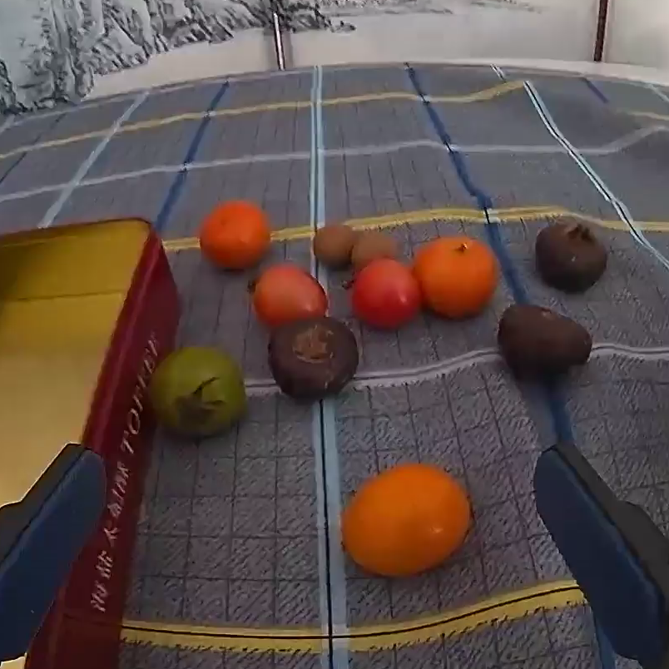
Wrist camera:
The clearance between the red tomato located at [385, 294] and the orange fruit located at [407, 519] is 3 inches.
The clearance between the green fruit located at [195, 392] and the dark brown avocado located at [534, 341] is 4 inches.
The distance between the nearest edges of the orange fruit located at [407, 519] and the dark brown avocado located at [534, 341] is 3 inches.
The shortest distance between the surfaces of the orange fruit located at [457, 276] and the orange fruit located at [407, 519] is 4 inches.
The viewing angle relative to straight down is 44°.
